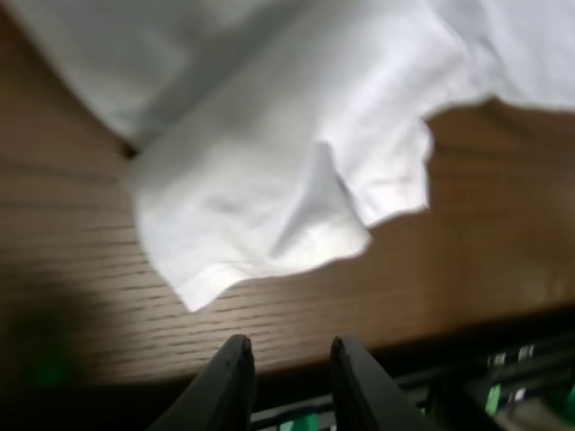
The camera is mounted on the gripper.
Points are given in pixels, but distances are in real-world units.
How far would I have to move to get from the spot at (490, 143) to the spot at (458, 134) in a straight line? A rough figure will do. 1in.
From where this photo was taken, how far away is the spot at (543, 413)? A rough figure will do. 12in.
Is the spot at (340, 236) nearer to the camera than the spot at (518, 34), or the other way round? The spot at (340, 236).
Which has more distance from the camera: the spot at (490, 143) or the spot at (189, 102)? The spot at (490, 143).
